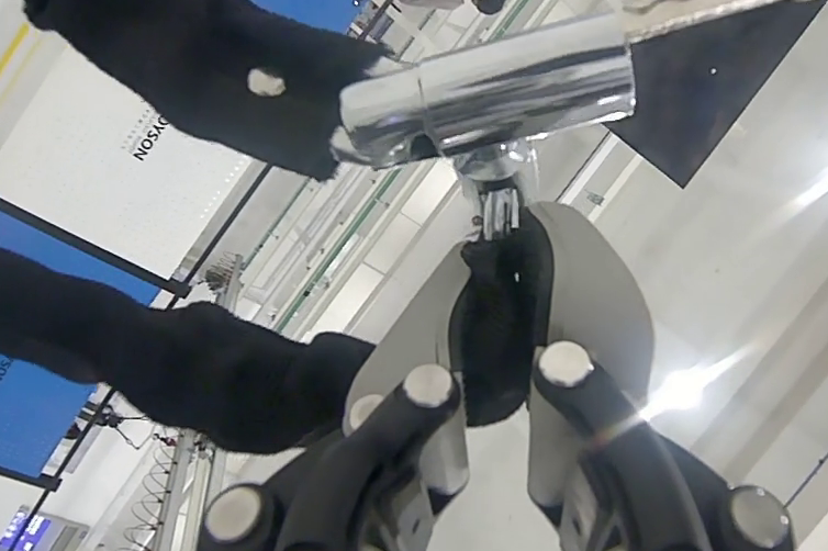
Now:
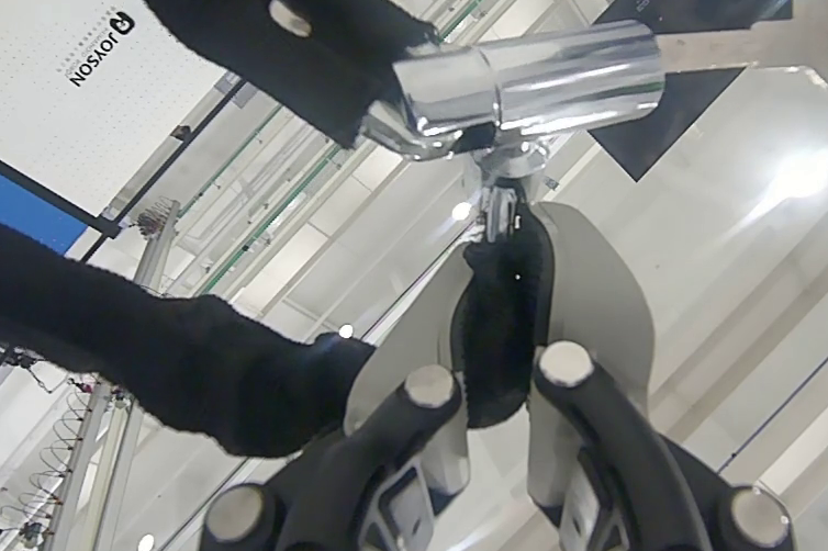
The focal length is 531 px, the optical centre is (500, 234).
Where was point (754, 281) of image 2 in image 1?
[823, 275]
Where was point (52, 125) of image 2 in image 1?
[119, 198]
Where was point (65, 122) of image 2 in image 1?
[131, 194]
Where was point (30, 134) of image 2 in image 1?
[100, 209]
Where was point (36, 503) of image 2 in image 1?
out of view
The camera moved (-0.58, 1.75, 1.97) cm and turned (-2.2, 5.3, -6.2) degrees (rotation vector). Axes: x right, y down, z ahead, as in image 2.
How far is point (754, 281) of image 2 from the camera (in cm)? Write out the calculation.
Match in image 1: (823, 275)
Lens distortion: small
With the camera's turn undone = (823, 275) rotated by (2.2, -5.3, 6.2) degrees = (753, 283)
Disparity in y = 283 − 281 = 2 px, too small to triangulate
Depth ≈ 371.5 cm
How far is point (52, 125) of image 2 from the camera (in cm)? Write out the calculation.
Match in image 1: (119, 198)
Lens distortion: too large to triangulate
Depth ≈ 241.6 cm
